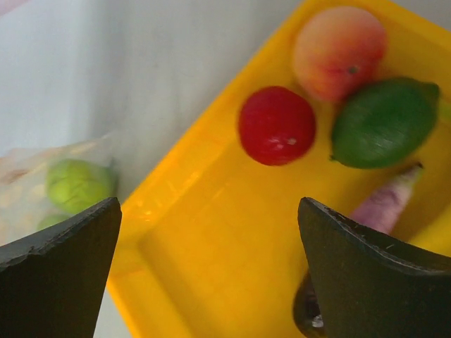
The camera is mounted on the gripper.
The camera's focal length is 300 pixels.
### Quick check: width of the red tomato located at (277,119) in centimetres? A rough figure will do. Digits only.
7

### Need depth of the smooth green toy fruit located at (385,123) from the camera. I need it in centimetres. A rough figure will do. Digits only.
23

